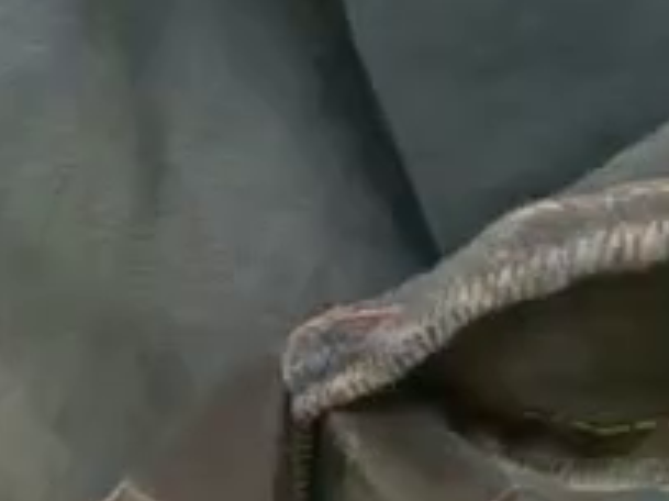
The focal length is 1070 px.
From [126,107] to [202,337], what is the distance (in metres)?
0.054

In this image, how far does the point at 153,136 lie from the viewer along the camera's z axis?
23.5 cm

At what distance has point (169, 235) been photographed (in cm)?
23.2

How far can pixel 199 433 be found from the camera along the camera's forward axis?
0.277 feet

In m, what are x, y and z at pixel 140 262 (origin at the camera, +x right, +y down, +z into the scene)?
(-0.043, 0.002, 0.230)

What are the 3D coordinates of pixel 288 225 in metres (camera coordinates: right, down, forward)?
(-0.011, -0.006, 0.238)

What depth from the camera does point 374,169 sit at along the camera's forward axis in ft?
0.802

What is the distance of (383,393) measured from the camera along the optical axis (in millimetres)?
97

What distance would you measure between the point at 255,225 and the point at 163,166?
24 millimetres

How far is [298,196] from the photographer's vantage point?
9.42 inches

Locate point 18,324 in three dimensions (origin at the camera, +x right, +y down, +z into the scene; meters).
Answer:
(-0.069, 0.016, 0.225)

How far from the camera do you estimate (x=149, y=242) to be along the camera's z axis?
231 millimetres

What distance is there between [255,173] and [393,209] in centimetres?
3.2

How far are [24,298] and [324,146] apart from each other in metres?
0.075

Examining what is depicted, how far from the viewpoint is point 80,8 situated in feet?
0.774

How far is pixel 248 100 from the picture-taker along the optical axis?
241 millimetres
